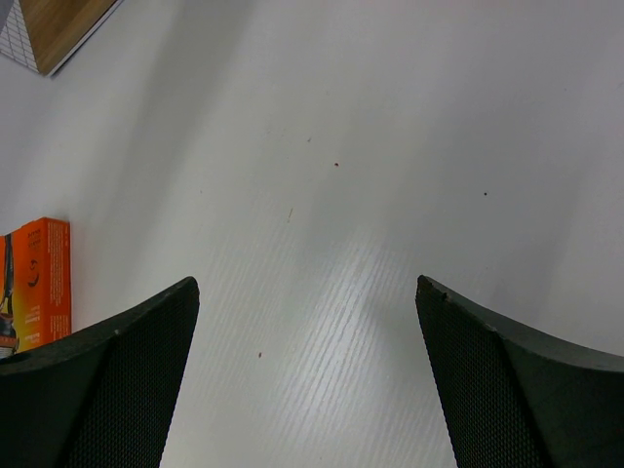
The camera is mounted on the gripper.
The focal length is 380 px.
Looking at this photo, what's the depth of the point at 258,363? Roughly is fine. 25 centimetres
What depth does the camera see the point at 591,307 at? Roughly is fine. 18 centimetres
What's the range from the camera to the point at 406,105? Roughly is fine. 24 centimetres
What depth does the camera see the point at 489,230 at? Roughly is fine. 21 centimetres
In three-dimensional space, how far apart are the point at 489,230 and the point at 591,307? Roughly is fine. 6 centimetres
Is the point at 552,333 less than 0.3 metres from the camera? yes
